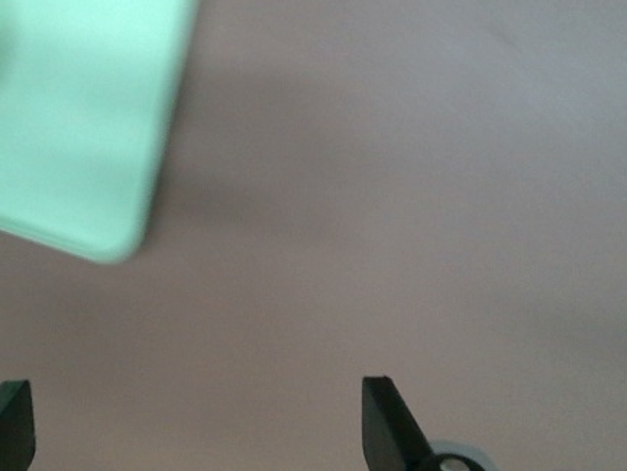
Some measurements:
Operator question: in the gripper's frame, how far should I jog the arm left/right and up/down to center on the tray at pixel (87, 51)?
Left 3.8 inches; up 5.0 inches

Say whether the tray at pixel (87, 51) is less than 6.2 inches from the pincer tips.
No

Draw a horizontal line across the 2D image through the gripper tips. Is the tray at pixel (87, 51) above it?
Yes

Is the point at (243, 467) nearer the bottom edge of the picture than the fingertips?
Yes

